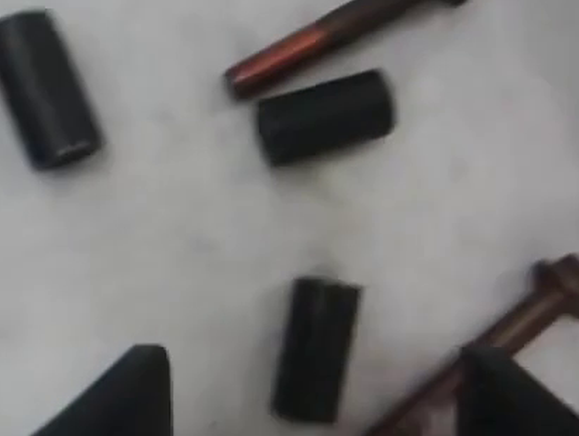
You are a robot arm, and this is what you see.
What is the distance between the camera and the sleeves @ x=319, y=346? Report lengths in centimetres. Roughly 17.2 cm
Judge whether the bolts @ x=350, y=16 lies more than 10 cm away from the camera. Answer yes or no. Yes
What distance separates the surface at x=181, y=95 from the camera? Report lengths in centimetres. Roughly 17.9 cm
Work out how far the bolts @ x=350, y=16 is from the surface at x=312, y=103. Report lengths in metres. Roughly 0.027 m
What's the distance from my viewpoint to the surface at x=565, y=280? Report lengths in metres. Roughly 0.186 m
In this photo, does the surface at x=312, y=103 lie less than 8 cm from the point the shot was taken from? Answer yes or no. No
